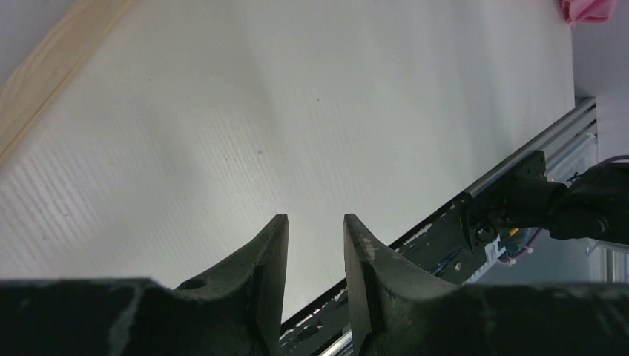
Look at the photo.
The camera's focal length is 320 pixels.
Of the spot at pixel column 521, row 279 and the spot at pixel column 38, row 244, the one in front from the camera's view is the spot at pixel column 38, row 244.
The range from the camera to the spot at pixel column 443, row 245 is 39.8 cm.
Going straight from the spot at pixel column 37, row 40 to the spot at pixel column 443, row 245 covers 41.5 cm.
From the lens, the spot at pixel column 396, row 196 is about 34.5 cm away.
